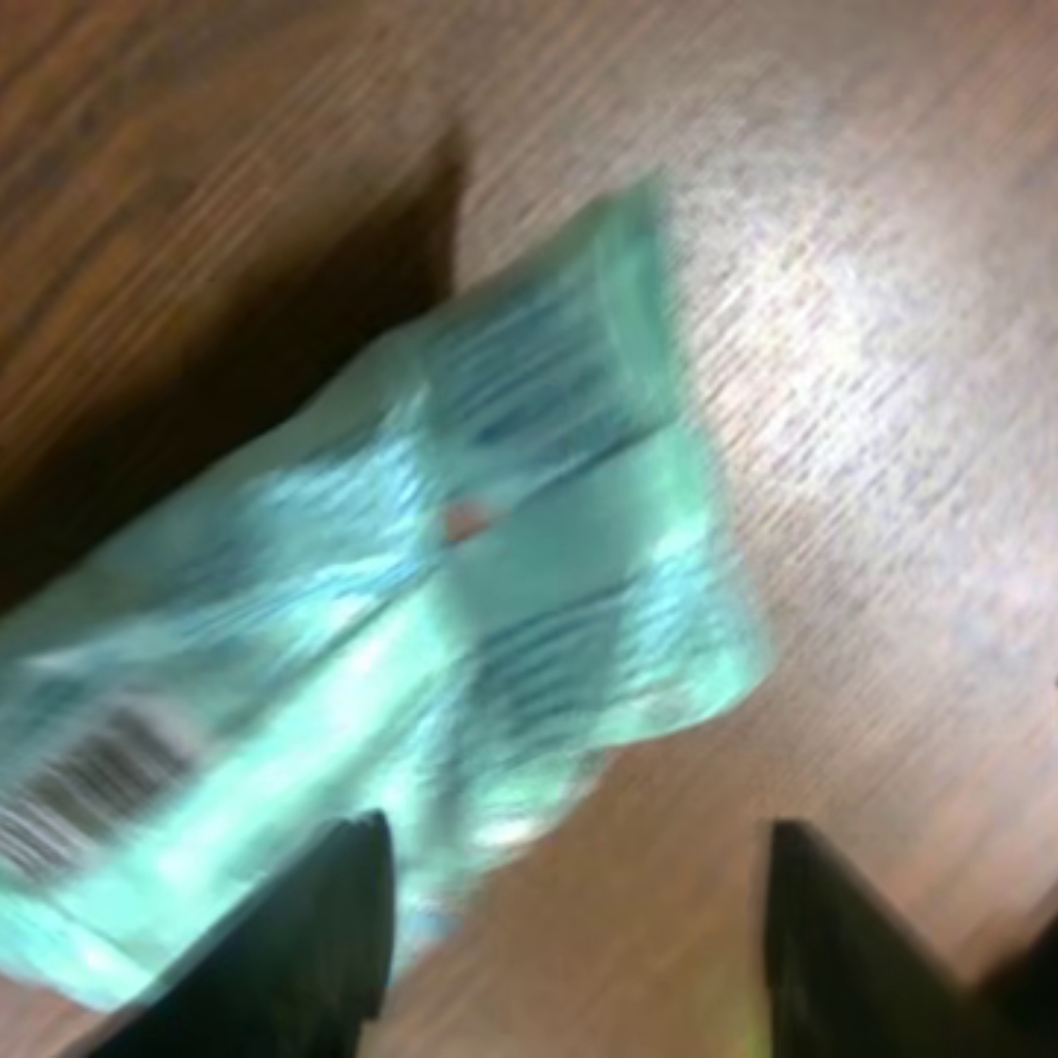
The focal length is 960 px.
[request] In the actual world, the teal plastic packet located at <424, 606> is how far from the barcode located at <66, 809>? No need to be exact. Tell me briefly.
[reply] About 0.05 m, straight-line.
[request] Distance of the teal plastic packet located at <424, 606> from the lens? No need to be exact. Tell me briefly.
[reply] Close to 0.13 m.
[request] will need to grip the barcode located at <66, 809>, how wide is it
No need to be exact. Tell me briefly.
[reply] Looks like 0.01 m.
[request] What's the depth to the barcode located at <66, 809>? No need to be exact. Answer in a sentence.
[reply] Its depth is about 0.11 m.
